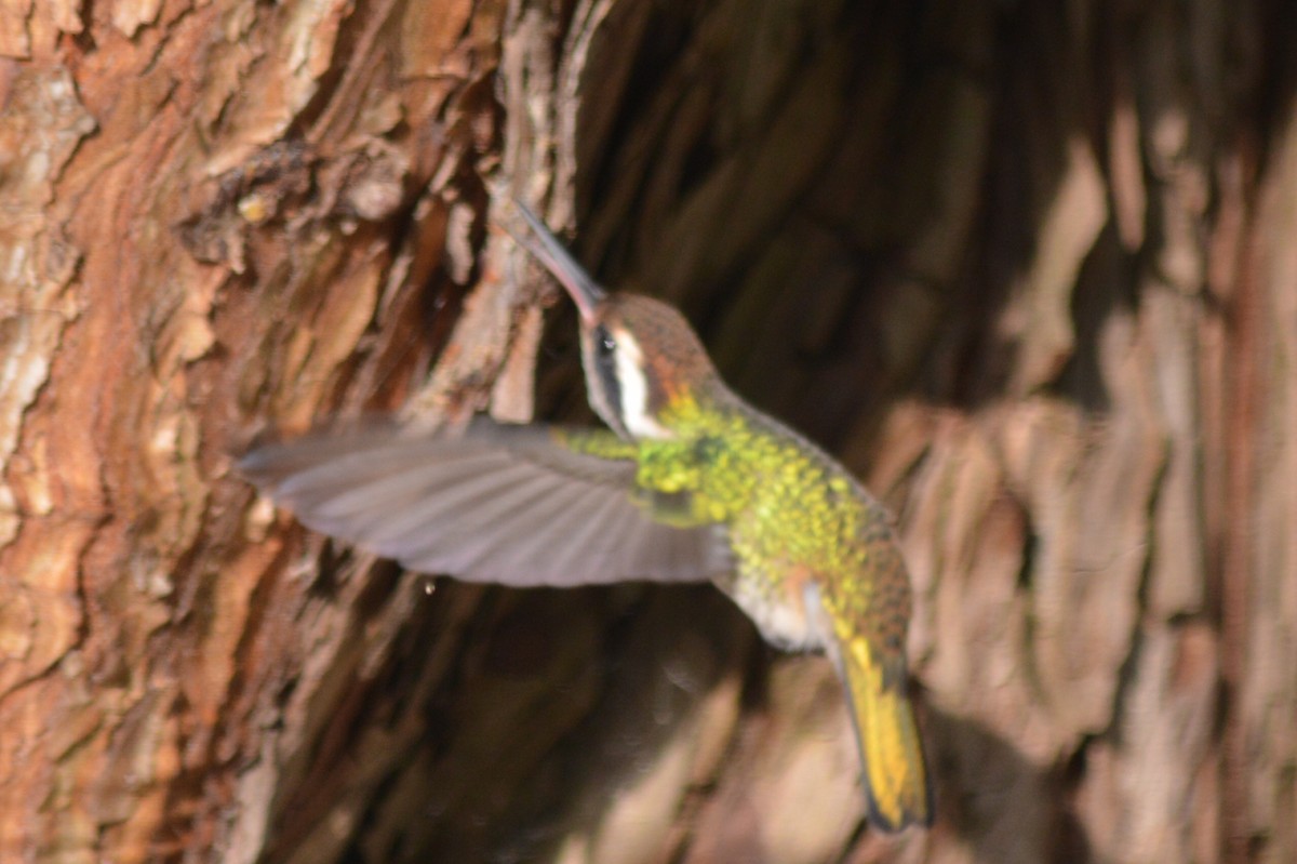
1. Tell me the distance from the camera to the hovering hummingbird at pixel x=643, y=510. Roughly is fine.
8 inches.
